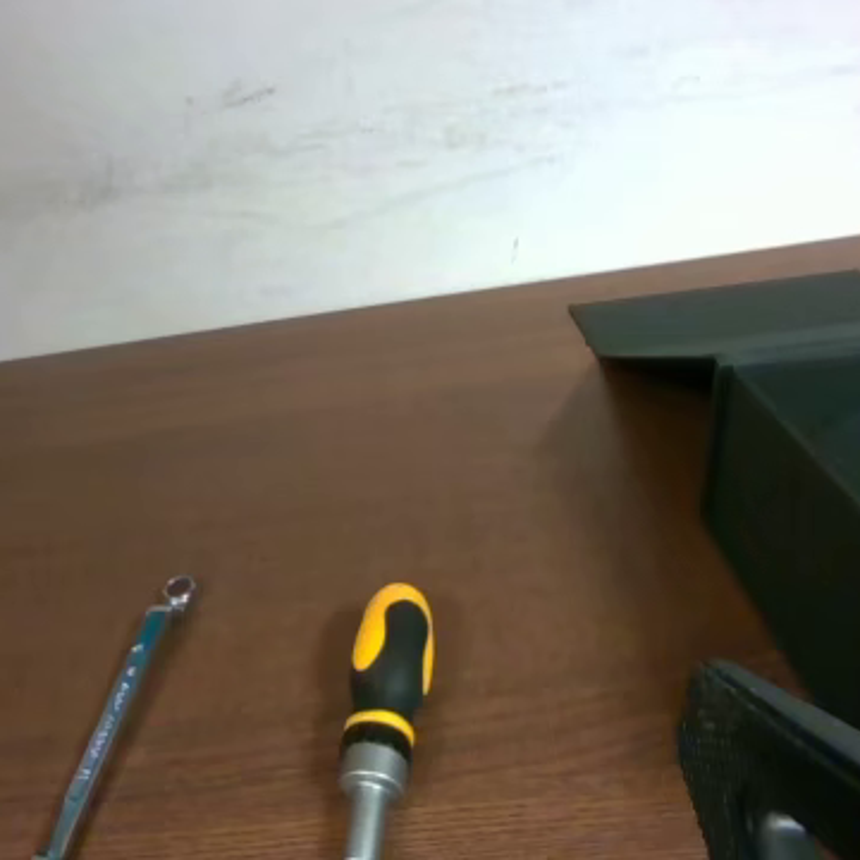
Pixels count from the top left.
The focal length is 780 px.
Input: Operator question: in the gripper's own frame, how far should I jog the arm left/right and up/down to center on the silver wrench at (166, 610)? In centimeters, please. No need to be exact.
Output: Left 7 cm, down 15 cm.
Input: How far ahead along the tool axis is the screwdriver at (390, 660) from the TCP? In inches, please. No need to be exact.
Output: 6 in.
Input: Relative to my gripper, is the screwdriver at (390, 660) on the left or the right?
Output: Right.
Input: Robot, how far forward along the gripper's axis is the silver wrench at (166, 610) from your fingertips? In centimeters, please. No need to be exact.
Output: 21 cm.
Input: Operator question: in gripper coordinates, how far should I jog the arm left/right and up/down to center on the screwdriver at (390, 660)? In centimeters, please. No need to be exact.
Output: Right 3 cm, down 12 cm.
